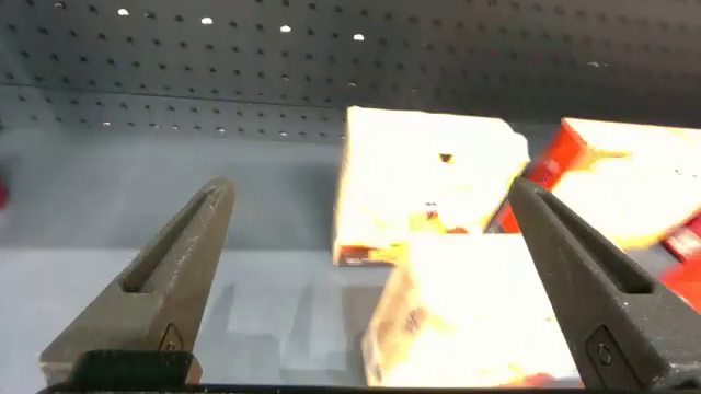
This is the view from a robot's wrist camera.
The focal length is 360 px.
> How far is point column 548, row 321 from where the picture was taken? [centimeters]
17.9 cm
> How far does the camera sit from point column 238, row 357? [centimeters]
27.2 cm
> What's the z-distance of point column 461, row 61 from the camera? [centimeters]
37.5 cm
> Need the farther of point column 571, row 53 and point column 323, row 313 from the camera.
point column 571, row 53
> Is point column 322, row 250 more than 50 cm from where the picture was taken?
no
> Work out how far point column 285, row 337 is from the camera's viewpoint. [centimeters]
28.7 cm
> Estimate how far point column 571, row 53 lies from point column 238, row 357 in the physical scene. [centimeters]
43.6 cm
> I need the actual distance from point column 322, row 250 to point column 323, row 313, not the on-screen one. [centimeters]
6.8 cm
